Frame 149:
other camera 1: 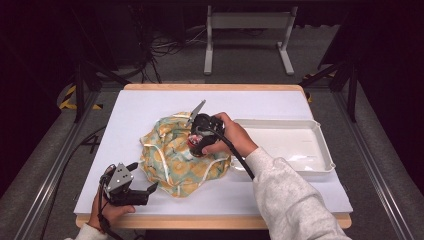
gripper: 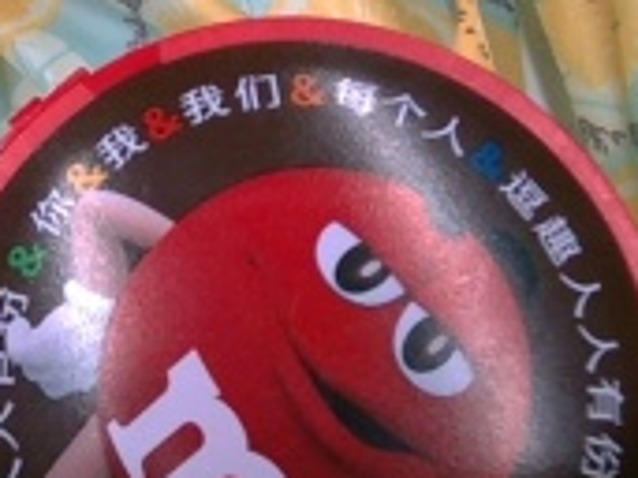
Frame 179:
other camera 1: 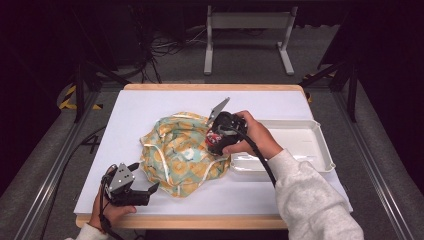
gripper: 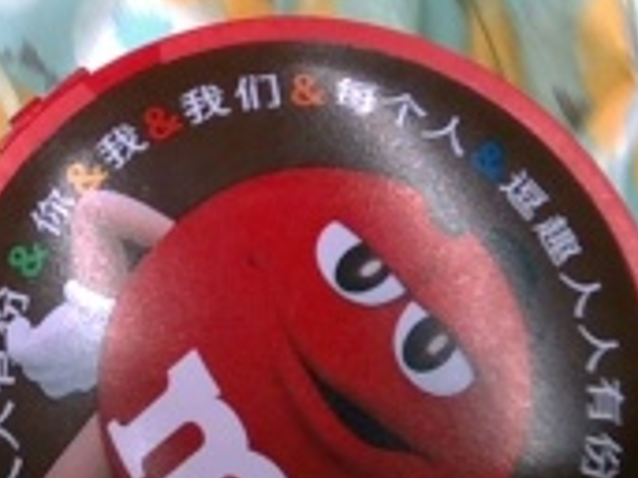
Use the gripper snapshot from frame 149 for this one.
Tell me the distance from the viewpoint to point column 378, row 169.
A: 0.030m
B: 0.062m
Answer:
B
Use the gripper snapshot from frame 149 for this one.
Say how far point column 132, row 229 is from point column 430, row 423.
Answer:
0.026m
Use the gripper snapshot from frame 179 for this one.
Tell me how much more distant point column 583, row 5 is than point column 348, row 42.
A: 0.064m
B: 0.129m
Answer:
B
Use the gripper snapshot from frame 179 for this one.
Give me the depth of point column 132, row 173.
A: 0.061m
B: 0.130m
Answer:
A
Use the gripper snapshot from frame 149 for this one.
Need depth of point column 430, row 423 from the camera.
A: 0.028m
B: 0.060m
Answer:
B
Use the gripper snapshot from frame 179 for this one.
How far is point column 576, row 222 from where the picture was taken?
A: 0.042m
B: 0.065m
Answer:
B
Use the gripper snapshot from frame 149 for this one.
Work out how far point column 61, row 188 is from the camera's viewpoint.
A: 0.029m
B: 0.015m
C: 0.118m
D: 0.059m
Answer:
D
